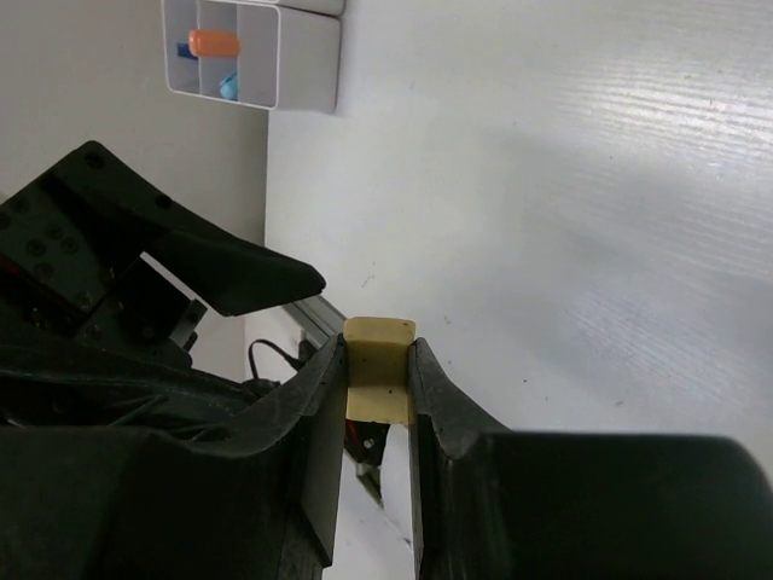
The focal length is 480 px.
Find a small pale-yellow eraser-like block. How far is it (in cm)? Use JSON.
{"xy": [379, 343], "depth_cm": 13.6}
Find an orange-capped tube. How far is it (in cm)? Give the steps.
Location: (205, 42)
Opposite edges: (189, 42), (238, 42)
Apparent size = 238 − 189 = 49 px
Physical size ≈ 4.6 cm
Depth = focal length × physical size / apparent size = 480 × 4.6 / 49 = 45.1 cm
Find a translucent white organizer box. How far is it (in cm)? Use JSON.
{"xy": [285, 65], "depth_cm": 46.2}
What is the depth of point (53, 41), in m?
0.524
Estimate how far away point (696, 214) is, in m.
0.261
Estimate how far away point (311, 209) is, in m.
0.599
